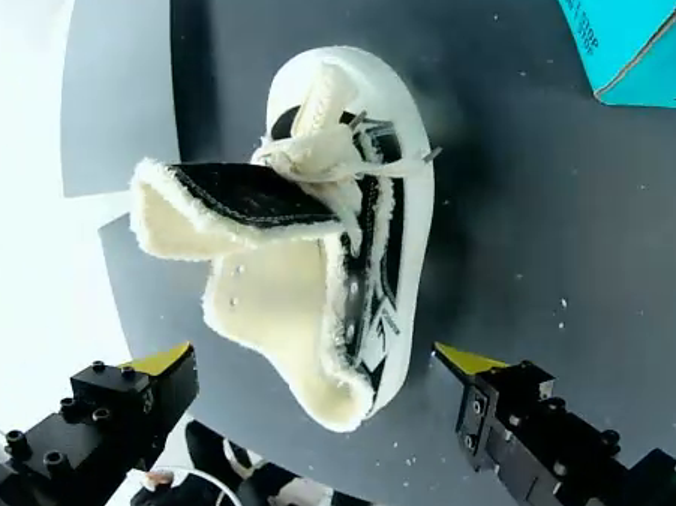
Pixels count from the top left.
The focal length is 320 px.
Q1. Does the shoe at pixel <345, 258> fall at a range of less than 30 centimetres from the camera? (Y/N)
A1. Y

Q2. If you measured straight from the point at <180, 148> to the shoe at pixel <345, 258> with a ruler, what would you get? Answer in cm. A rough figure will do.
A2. The distance is about 28 centimetres.

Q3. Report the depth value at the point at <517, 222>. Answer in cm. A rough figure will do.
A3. Around 16 centimetres.

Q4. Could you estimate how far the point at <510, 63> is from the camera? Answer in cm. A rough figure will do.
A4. Looks like 14 centimetres.

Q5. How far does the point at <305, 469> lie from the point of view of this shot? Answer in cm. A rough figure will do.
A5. 33 centimetres or so.

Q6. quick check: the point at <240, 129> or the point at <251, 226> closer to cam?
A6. Should be the point at <251, 226>.

